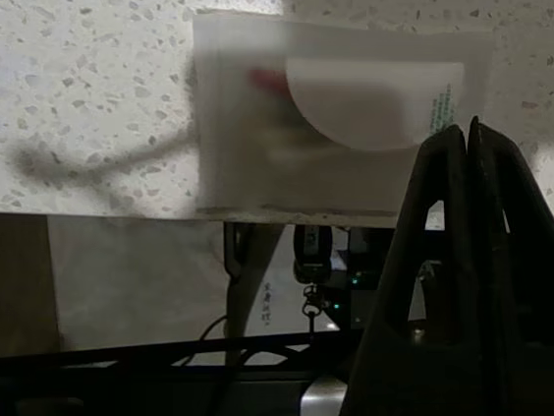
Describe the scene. A pale, cloudy packet with a white rounded panel and small green print lies on a speckled counter. Black gripper fingers reach in from the lower right. Below the counter's edge are a lower floor-like surface and dark equipment with a cable and small green lights.
How much distance separates the camera from the point at (147,51) in inches? 8.6 in
Estimate, in the real 3D scene, the distance from the point at (270,9) to the point at (336,112). Answer in inches. 1.6 in
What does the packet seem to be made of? It seems to be made of thin, translucent plastic.
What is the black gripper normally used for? Grasping and picking things up.
